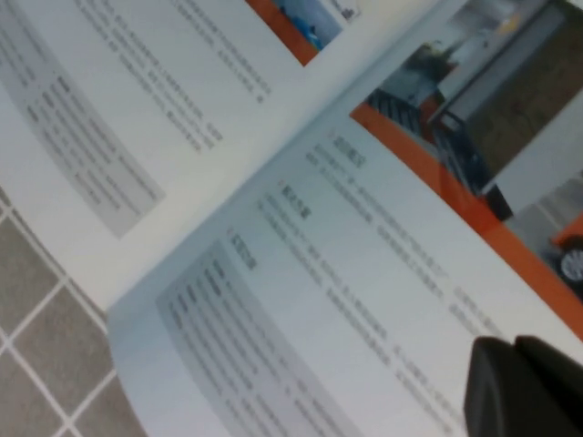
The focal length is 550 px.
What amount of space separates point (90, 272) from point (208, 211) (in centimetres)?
6.3

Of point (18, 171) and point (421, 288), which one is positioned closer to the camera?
point (421, 288)

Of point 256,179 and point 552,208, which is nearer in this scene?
point 552,208

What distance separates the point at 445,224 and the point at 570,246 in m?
0.041

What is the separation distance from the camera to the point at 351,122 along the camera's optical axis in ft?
0.729

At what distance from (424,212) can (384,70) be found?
0.063 metres

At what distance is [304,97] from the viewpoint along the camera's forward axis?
0.243m

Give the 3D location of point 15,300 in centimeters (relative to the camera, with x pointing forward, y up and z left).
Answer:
(26.5, -3.3, 13.0)

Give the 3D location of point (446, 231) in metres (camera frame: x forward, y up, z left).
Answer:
(0.197, 0.001, -0.058)

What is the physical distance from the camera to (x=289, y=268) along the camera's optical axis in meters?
0.216

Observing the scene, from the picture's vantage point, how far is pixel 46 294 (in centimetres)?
26.1

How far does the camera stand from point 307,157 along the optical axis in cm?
22.2

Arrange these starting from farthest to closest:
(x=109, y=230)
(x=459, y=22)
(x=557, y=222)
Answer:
1. (x=109, y=230)
2. (x=459, y=22)
3. (x=557, y=222)

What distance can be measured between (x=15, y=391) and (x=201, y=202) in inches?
4.85

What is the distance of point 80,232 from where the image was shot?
0.850 feet

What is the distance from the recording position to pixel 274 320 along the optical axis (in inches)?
8.36

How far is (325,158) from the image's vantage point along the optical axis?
224 millimetres

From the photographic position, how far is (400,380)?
0.193m

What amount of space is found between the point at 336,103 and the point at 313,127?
0.014 m

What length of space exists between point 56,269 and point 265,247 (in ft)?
0.359

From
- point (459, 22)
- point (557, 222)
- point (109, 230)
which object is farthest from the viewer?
point (109, 230)

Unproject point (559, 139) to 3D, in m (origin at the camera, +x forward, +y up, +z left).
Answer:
(0.192, 0.033, -0.095)

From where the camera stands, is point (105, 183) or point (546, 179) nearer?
point (546, 179)
